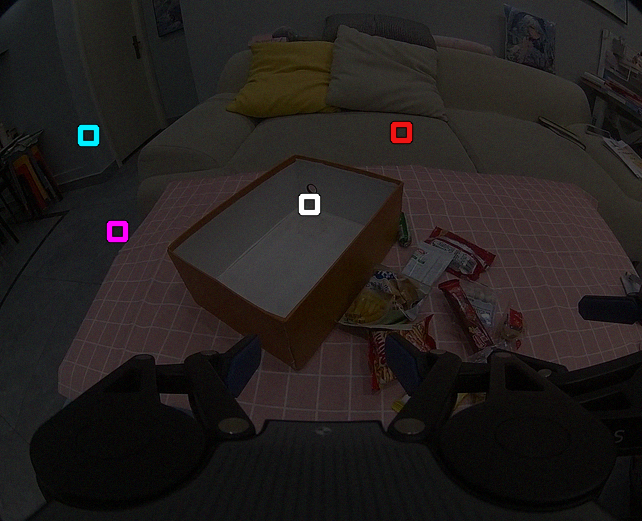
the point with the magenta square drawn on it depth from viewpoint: 1.284 m
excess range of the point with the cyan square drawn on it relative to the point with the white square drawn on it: 0.922 m
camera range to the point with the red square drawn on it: 0.827 m
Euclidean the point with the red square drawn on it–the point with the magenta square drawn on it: 1.400 m
